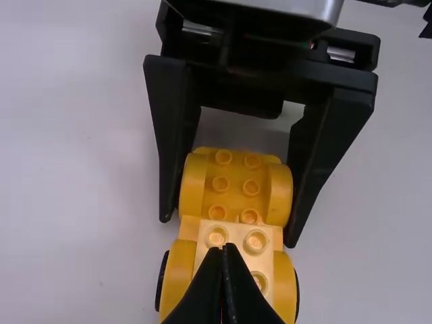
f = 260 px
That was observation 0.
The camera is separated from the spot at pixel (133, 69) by 19.9 centimetres.
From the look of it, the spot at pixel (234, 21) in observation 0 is 10.3 centimetres from the camera.
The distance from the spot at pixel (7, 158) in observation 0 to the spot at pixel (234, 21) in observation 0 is 15.2 centimetres.
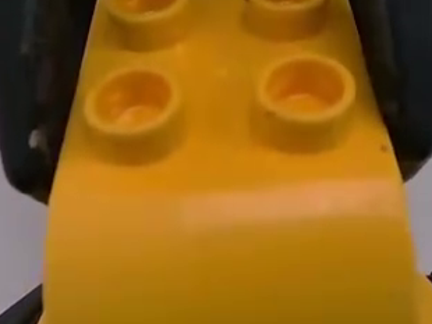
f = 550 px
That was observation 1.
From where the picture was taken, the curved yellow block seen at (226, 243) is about 5.4 centimetres away.
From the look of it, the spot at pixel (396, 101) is 5.4 centimetres from the camera.
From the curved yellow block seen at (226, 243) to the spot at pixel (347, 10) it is 3.5 centimetres.
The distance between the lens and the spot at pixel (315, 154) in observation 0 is 11.7 centimetres.
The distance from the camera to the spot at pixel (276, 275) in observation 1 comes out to 5.4 centimetres.
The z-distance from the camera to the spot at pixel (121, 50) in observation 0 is 20.7 centimetres.
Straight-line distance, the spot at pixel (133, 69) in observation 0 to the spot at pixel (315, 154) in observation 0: 15.1 centimetres.
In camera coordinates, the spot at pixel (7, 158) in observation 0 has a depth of 15.5 centimetres.
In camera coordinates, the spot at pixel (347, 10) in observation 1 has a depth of 6.8 centimetres.
